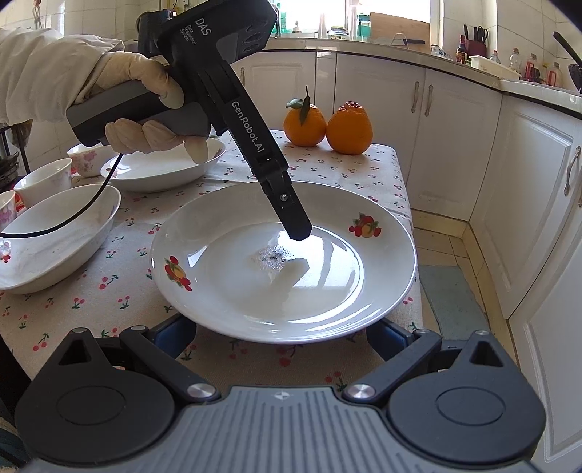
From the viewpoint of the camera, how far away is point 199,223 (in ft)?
0.64

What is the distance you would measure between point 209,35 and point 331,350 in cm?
20.8

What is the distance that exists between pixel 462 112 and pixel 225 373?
125.5cm

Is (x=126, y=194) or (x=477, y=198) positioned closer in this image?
(x=126, y=194)

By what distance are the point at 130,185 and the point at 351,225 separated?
245 mm

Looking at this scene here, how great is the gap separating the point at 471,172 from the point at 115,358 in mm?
1358

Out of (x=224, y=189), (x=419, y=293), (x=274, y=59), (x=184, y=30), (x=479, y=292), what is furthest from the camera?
(x=274, y=59)

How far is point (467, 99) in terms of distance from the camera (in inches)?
31.88

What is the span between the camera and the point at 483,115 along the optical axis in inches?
32.12

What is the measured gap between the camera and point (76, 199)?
25.6cm

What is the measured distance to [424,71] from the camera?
815 millimetres

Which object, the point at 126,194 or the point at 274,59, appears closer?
the point at 126,194

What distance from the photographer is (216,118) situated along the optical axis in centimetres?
16.7

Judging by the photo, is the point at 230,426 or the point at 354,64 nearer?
the point at 230,426

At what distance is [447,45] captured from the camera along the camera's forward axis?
975mm

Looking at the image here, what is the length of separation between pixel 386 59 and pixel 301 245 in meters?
1.09

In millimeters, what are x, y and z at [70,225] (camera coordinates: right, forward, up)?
(-242, 240, 29)

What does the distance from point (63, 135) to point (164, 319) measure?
6.374 ft

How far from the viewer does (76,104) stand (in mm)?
150

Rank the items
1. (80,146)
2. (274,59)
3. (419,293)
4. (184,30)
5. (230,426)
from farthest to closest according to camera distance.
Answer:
(274,59) > (80,146) > (419,293) > (184,30) > (230,426)

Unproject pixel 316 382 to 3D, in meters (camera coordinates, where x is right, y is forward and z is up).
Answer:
(0.018, 0.131, -0.070)

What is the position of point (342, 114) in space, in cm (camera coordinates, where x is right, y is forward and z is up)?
(9.9, 39.8, 22.1)

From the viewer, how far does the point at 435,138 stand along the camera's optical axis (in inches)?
38.24
